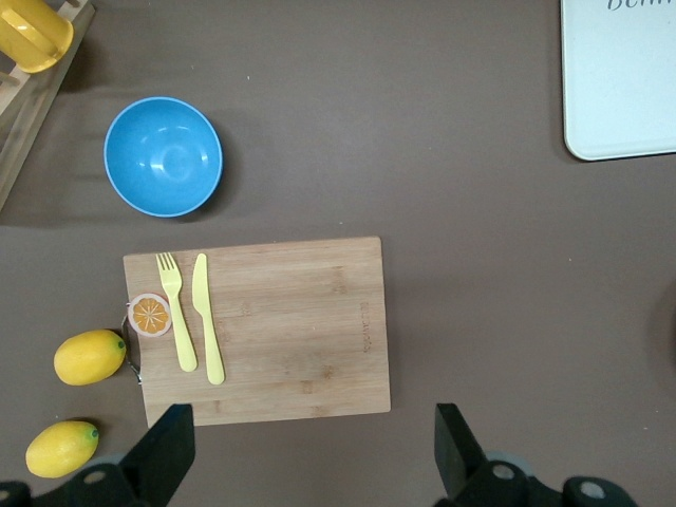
Should a claim that the cutting board at pixel <299, 306> takes up less space than the orange at pixel <149, 314> be corrected? Return JSON. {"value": "yes"}
If a slot were just wide enough for the cutting board at pixel <299, 306> to pass through, could the orange at pixel <149, 314> pass through it too? Return JSON. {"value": "yes"}
Which side should I shove the orange at pixel <149, 314> from, left or right, so it slides out of the frame across the more distant side edge? Return JSON. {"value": "left"}
